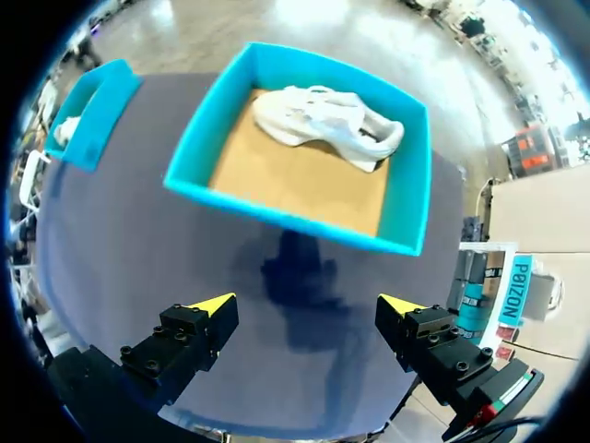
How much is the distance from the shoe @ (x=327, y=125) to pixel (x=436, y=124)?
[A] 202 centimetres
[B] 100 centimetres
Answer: A
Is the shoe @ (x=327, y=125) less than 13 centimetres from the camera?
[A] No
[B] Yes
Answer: A
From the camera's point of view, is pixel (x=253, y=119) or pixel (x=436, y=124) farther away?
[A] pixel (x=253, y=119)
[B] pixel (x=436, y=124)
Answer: B
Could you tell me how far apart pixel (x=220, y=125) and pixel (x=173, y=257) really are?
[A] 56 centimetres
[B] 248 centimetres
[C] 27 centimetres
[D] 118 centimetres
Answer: C
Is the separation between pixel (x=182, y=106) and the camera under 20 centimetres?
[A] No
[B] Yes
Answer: A
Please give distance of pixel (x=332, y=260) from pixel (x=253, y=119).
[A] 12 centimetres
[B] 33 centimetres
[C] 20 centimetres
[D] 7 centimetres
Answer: B
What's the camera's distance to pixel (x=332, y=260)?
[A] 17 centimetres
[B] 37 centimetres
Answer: B
